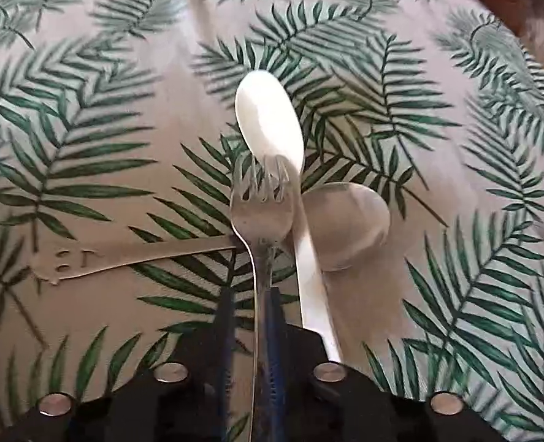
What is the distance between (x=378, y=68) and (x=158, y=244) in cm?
19.3

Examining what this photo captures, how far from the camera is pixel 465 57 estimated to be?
280 millimetres

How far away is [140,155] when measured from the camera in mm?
184

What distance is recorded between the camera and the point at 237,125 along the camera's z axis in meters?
0.202

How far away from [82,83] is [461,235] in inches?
9.52

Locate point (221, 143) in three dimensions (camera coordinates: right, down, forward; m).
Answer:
(-0.026, -0.041, 0.195)

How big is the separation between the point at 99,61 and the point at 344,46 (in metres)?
0.173

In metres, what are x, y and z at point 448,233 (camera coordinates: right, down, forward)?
(0.097, 0.008, 0.190)

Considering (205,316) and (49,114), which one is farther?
(49,114)

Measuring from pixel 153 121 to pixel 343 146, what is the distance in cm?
10.7

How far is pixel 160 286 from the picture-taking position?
155 mm

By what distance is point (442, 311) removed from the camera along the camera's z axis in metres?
0.169

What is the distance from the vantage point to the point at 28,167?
0.559 ft

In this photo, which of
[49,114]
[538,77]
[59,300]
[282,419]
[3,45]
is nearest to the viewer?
[282,419]

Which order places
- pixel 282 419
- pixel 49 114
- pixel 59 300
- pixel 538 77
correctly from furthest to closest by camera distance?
1. pixel 538 77
2. pixel 49 114
3. pixel 59 300
4. pixel 282 419

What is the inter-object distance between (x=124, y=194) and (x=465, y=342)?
18.3cm

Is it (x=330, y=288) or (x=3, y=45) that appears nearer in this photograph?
(x=330, y=288)

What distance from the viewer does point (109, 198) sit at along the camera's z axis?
0.558ft

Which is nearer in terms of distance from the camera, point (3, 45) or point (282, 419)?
point (282, 419)

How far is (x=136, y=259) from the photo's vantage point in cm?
15.9

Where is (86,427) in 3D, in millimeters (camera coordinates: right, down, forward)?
(-39, 45, 65)

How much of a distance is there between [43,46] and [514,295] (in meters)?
0.347

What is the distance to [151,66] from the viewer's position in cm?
21.5
